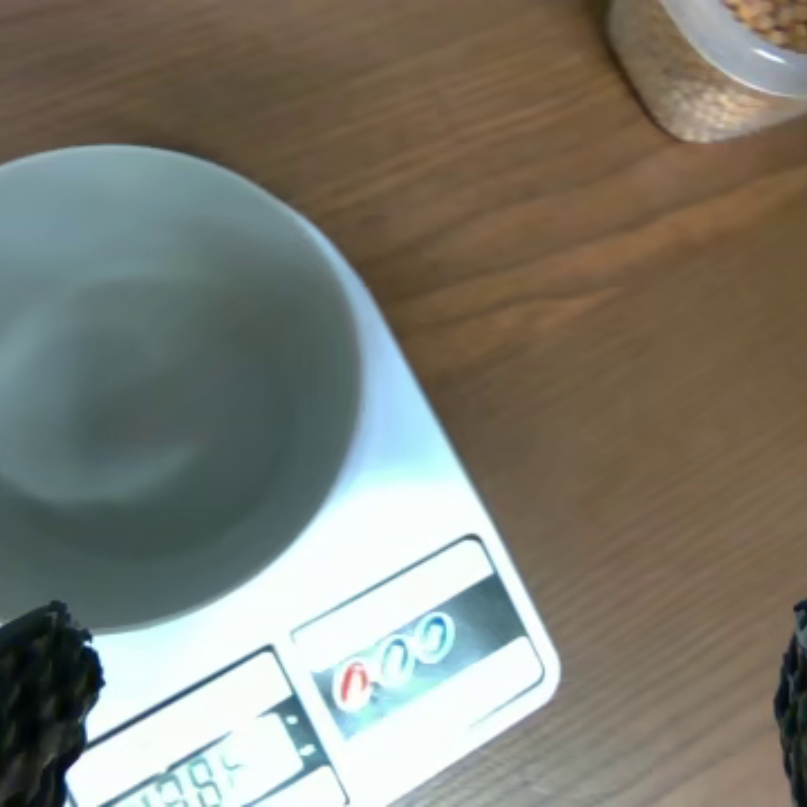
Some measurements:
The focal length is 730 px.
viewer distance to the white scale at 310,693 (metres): 0.223
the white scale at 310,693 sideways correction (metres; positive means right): -0.040
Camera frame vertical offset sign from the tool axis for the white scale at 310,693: down
